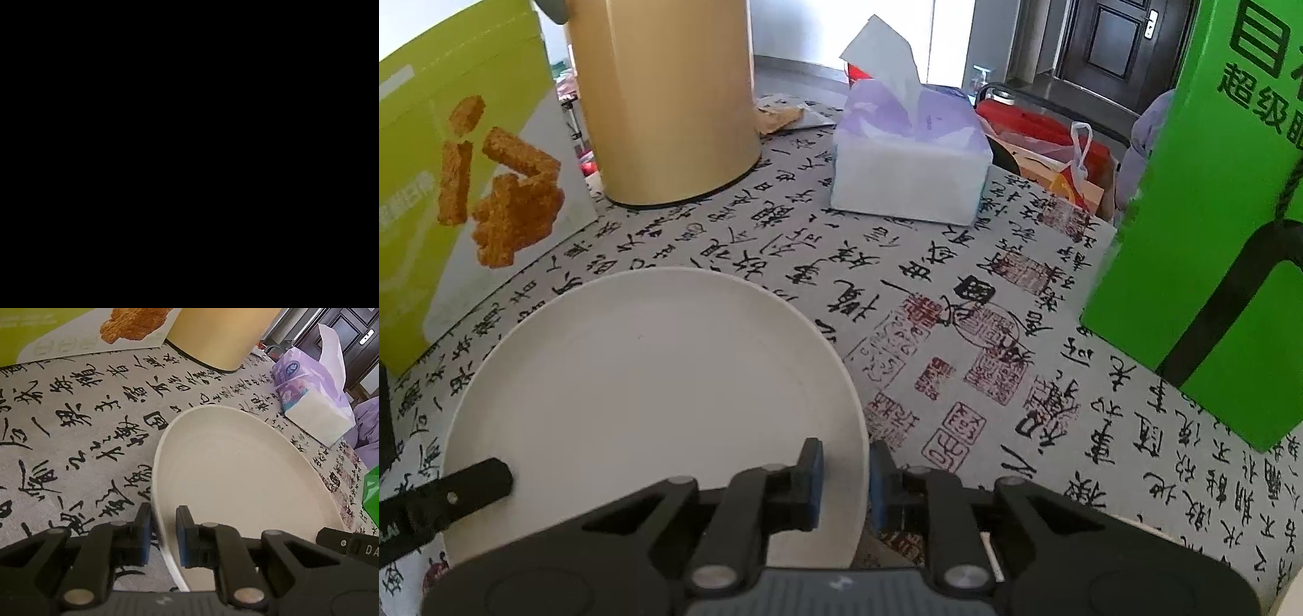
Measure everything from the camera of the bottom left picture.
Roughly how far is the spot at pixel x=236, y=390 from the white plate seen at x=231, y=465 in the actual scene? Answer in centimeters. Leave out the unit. 16
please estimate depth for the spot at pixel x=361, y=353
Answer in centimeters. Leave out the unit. 389
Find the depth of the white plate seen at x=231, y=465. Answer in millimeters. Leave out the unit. 226
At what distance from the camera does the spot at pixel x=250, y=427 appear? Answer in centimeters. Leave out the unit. 25
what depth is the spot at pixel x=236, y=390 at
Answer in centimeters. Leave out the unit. 35
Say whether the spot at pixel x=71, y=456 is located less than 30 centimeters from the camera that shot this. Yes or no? yes
